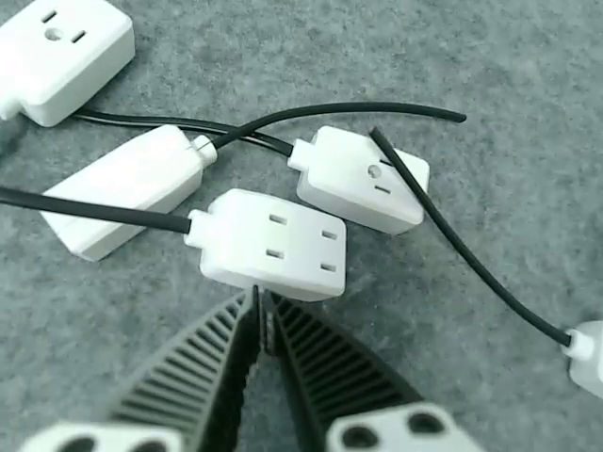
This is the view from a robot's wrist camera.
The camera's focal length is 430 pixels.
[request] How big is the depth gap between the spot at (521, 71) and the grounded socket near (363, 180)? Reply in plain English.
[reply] Relative to the camera, the spot at (521, 71) is deeper than the grounded socket near (363, 180) by 6.5 cm.
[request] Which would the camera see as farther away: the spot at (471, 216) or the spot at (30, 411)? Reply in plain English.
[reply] Of the two, the spot at (471, 216) and the spot at (30, 411), the farther is the spot at (471, 216).
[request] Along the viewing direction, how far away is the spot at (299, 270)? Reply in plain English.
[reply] The spot at (299, 270) has a depth from the camera of 14.5 cm.
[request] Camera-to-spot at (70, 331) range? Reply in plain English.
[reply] The camera sees the spot at (70, 331) at a depth of 14.2 cm.
